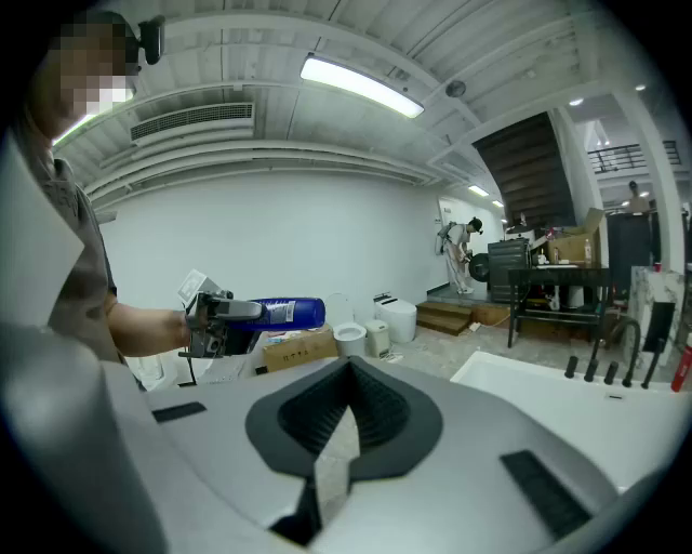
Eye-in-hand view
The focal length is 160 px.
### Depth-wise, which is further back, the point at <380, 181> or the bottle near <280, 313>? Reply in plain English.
Out of the point at <380, 181> and the bottle near <280, 313>, the one further from the camera is the point at <380, 181>.

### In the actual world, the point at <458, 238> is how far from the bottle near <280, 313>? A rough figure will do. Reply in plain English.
The 3D distance between the point at <458, 238> and the bottle near <280, 313> comes to 3.2 m.

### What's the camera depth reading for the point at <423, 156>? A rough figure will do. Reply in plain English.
The point at <423, 156> lies at roughly 2.4 m from the camera.

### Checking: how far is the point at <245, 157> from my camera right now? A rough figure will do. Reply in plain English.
Along the camera's viewing axis, the point at <245, 157> is 1.4 m out.

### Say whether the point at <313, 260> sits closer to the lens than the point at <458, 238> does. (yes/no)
yes

